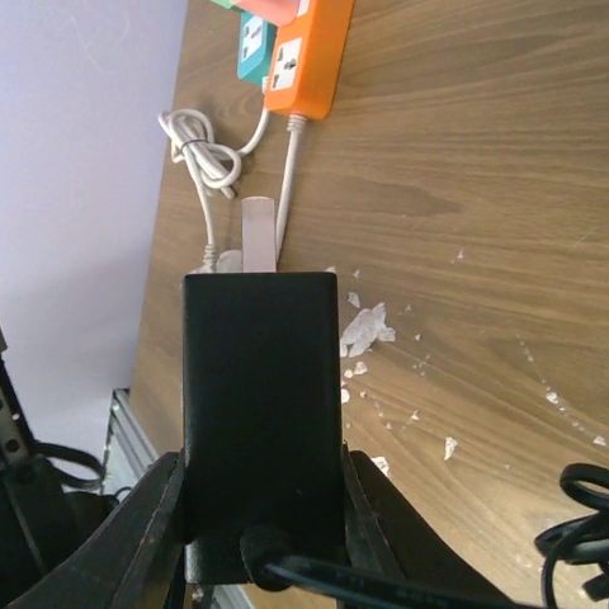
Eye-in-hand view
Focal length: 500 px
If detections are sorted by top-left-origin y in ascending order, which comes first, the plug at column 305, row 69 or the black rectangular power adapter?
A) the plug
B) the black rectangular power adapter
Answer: A) the plug
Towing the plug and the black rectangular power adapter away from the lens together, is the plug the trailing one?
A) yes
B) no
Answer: B) no
